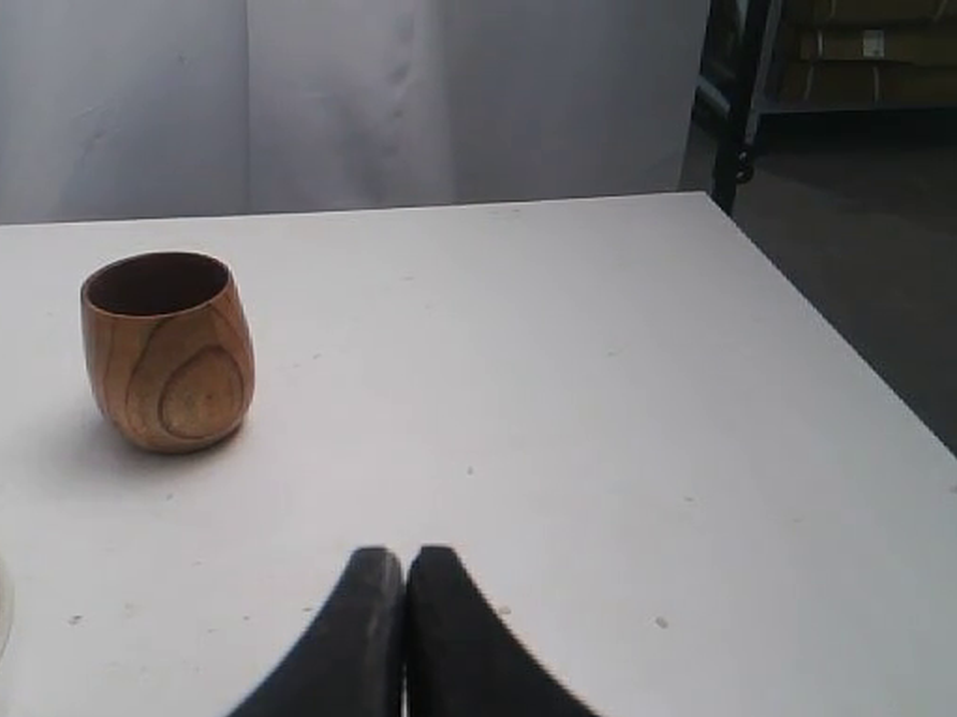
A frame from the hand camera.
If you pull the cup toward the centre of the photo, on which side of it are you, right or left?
Right
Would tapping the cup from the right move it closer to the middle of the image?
No
